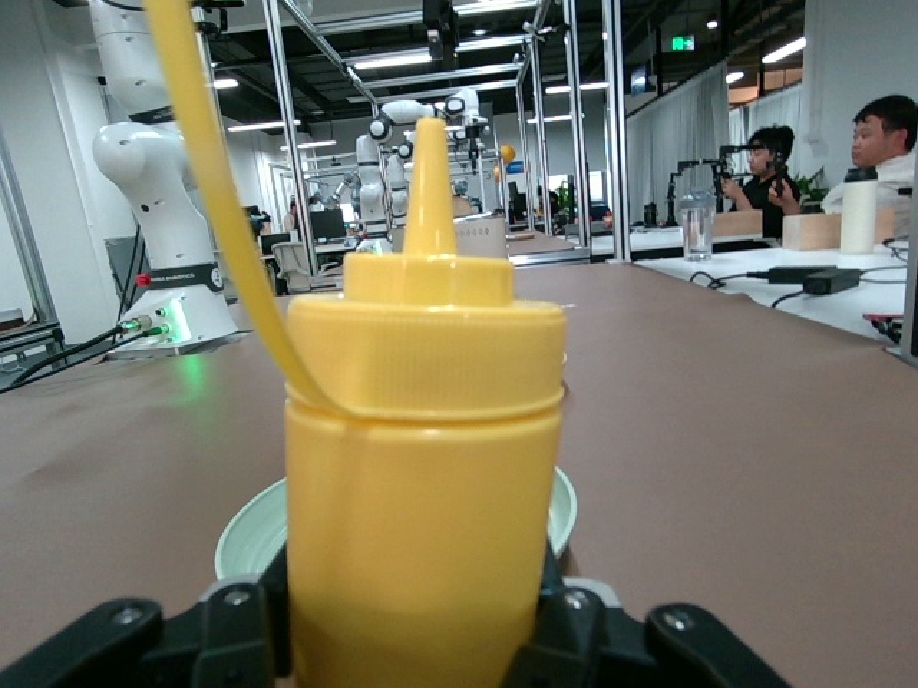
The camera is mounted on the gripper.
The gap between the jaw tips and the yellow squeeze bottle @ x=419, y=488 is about 3 in.
